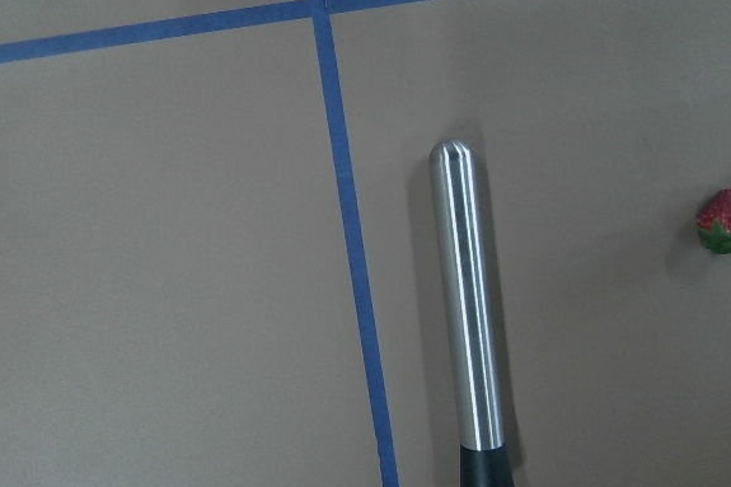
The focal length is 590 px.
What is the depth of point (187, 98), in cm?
32.9
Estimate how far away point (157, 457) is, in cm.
34.7
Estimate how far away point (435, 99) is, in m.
0.334
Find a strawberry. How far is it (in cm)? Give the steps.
Pixel: (715, 218)
Endpoints: (713, 197), (713, 252)
Size in pixels = 252 - 197 = 55 px
Physical size ≈ 3.1 cm
Depth = focal length * physical size / size in pixels = 590 * 3.1 / 55 = 33.3 cm
